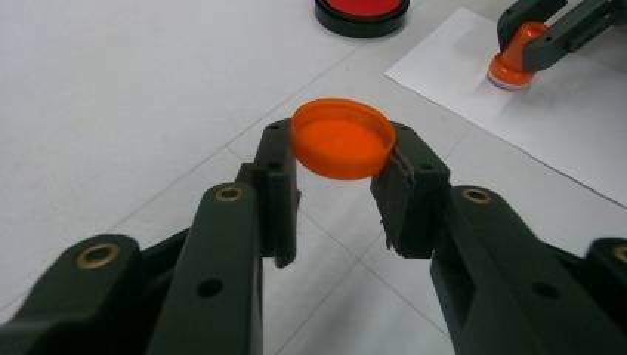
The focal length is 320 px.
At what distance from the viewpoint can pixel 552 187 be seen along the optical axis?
0.160m

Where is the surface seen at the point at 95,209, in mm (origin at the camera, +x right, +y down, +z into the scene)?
(-102, 15, 150)

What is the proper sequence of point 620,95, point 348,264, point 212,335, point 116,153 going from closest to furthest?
point 212,335 → point 348,264 → point 116,153 → point 620,95

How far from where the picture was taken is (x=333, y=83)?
200mm

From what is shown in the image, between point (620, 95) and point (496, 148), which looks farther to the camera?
point (620, 95)

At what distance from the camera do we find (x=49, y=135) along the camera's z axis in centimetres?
17.3

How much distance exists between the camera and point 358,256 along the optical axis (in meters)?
0.140

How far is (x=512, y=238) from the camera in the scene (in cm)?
6.3

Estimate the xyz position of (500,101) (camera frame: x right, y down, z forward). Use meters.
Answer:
(0.114, -0.046, 0.193)

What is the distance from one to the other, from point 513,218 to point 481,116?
0.136m

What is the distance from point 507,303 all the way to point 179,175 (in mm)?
149

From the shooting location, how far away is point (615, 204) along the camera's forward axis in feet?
0.511

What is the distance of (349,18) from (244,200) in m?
0.185

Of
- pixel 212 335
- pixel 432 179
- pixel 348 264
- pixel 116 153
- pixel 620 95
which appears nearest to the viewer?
pixel 212 335

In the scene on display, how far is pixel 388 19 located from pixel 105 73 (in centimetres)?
18.8

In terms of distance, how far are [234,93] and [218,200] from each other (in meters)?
0.134

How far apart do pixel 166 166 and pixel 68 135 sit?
0.062m

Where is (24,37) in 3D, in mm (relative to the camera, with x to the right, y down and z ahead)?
(-197, -96, 219)

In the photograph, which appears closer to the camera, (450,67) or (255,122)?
(255,122)

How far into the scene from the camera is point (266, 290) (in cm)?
13.1

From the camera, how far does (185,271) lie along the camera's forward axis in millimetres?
56

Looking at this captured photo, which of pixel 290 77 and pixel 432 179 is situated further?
pixel 290 77

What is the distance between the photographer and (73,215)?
148mm
